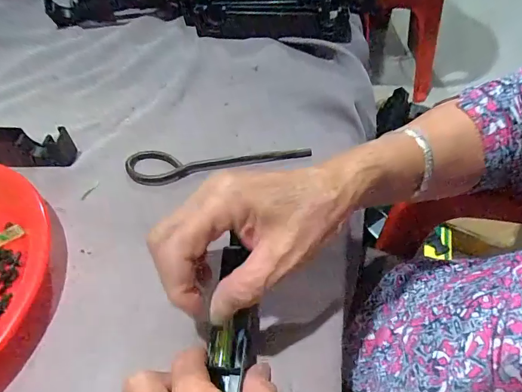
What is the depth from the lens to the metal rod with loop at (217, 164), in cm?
37.3
